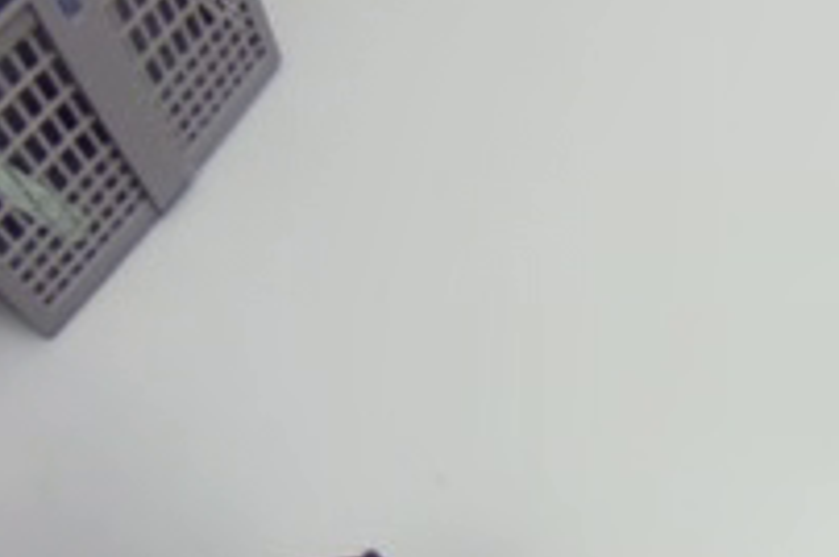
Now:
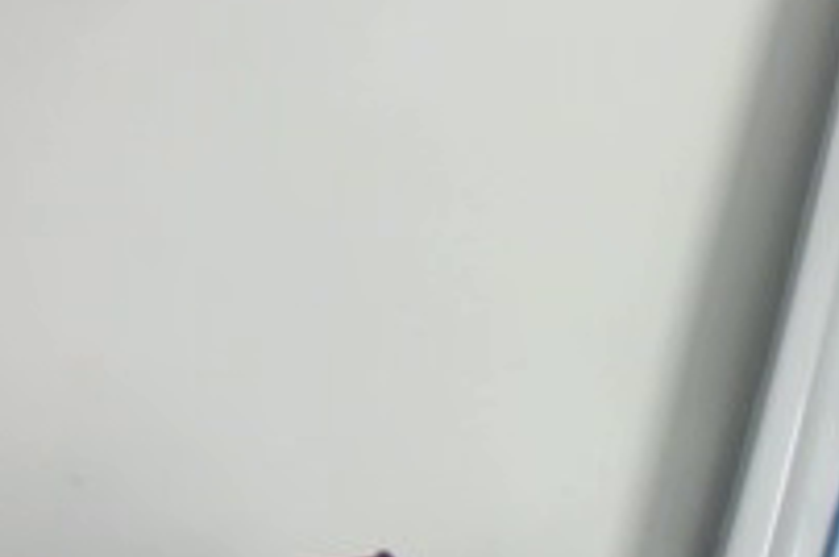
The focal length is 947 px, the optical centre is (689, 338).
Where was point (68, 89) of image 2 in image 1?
[427, 110]
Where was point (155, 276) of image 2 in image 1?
[527, 301]
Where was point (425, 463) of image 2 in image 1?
[782, 502]
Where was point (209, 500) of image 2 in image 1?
[576, 512]
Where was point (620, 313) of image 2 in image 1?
out of view
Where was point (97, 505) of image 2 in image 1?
[459, 503]
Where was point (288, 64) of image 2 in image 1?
[654, 124]
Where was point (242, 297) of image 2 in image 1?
[616, 333]
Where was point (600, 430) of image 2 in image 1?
out of view
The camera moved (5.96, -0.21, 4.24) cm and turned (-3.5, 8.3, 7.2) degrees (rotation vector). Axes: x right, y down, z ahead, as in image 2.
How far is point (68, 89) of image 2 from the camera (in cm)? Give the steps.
In image 1: (427, 110)
Lens distortion: too large to triangulate
Depth by eye ≈ 26.6 cm
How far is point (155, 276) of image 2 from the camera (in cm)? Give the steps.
In image 1: (527, 301)
Lens distortion: too large to triangulate
Depth by eye ≈ 24.4 cm
